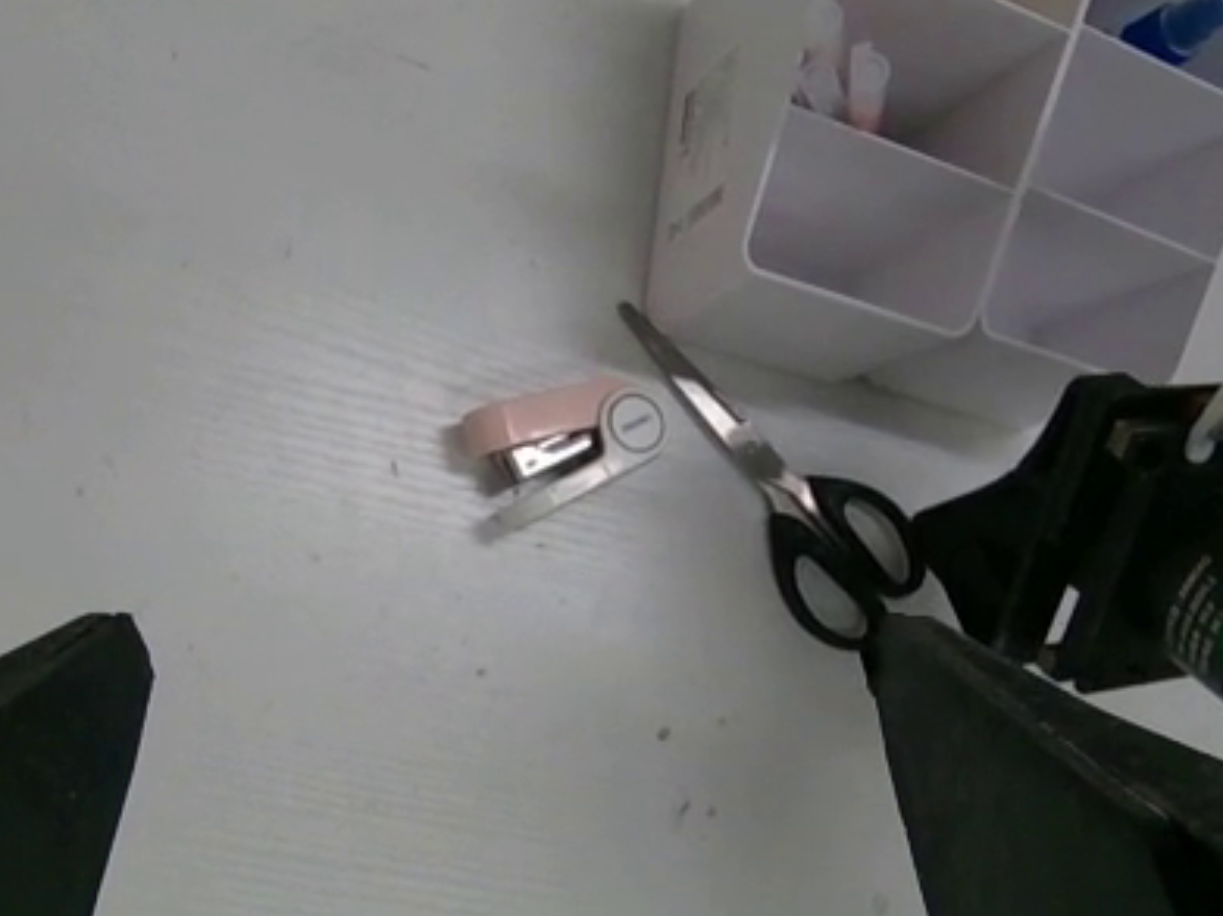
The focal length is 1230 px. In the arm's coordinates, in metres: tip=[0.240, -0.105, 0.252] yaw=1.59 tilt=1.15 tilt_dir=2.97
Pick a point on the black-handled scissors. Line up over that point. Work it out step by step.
Black-handled scissors: at (842, 529)
Where the gripper would land: (222, 731)
Gap right in the image ≈ 0.226 m
Gap up in the image ≈ 0.079 m
Image right, in the arm's axes = (cos(yaw), sin(yaw)) = (cos(1.59), sin(1.59)) = (-0.019, 1.000)
Image up, in the arm's axes = (-sin(yaw), cos(yaw)) = (-1.000, -0.019)
Move = gap right × image right + gap up × image up = 0.226 × (-0.019, 1.000) + 0.079 × (-1.000, -0.019) = (-0.083, 0.224) m
Target = tip + move = (0.240, -0.105) + (-0.083, 0.224) = (0.157, 0.119) m
Distance to move = √((-0.083)² + 0.224²) = 0.239 m
Already lined up (within 0.02 m)? 0.239 ≥ 0.02, so no
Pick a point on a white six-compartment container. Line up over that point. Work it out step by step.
White six-compartment container: at (1024, 239)
Where the gripper would land: (222, 731)
Gap right in the image ≈ 0.269 m
Gap up in the image ≈ 0.180 m
Image right, in the arm's axes = (cos(yaw), sin(yaw)) = (cos(1.59), sin(1.59)) = (-0.019, 1.000)
Image up, in the arm's axes = (-sin(yaw), cos(yaw)) = (-1.000, -0.019)
Move = gap right × image right + gap up × image up = 0.269 × (-0.019, 1.000) + 0.180 × (-1.000, -0.019) = (-0.185, 0.266) m
Target = tip + move = (0.240, -0.105) + (-0.185, 0.266) = (0.055, 0.161) m
Distance to move = √((-0.185)² + 0.266²) = 0.324 m
Already lined up (within 0.02 m)? 0.324 ≥ 0.02, so no
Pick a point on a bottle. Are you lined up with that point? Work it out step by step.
Bottle: at (1177, 29)
Where the gripper would land: (222, 731)
Gap right in the image ≈ 0.297 m
Gap up in the image ≈ 0.241 m
Image right, in the arm's axes = (cos(yaw), sin(yaw)) = (cos(1.59), sin(1.59)) = (-0.019, 1.000)
Image up, in the arm's axes = (-sin(yaw), cos(yaw)) = (-1.000, -0.019)
Move = gap right × image right + gap up × image up = 0.297 × (-0.019, 1.000) + 0.241 × (-1.000, -0.019) = (-0.247, 0.292) m
Target = tip + move = (0.240, -0.105) + (-0.247, 0.292) = (-0.007, 0.187) m
Distance to move = √((-0.247)² + 0.292²) = 0.382 m
Lined up (within 0.02 m)? 0.382 ≥ 0.02, so no
